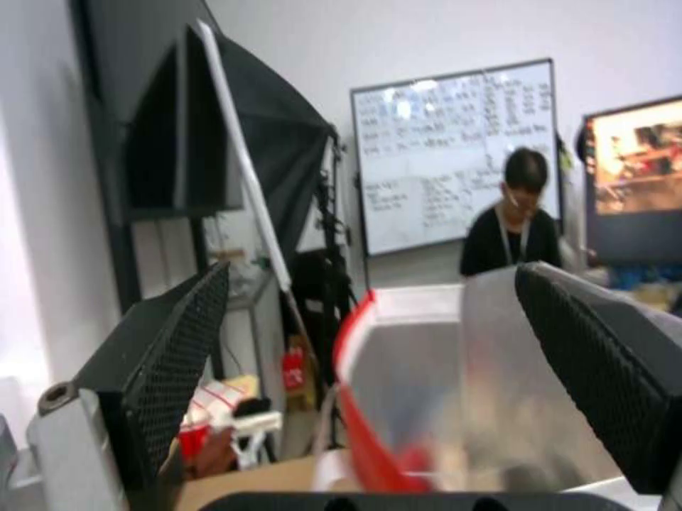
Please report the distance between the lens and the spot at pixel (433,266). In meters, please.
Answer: Roughly 2.650 meters.
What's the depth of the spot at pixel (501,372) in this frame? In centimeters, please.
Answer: Roughly 42.0 centimeters.
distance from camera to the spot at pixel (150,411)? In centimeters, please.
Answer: Roughly 7.9 centimeters.
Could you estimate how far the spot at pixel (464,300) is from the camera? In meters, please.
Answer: Roughly 0.419 meters.
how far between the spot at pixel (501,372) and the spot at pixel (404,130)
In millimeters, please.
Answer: Roughly 2058 millimeters.
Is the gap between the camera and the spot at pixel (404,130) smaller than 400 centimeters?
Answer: Yes.
